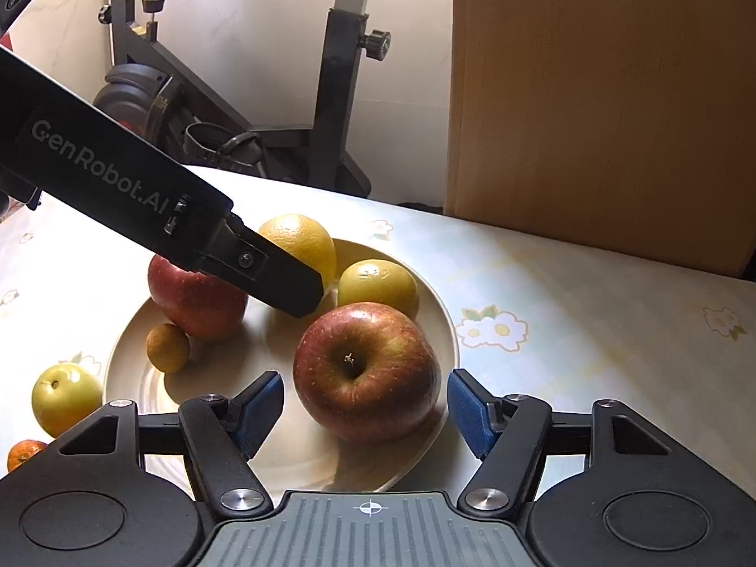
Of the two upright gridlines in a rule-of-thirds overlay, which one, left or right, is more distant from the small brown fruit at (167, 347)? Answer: Right.
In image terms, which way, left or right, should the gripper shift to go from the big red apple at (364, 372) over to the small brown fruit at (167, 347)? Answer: Left.
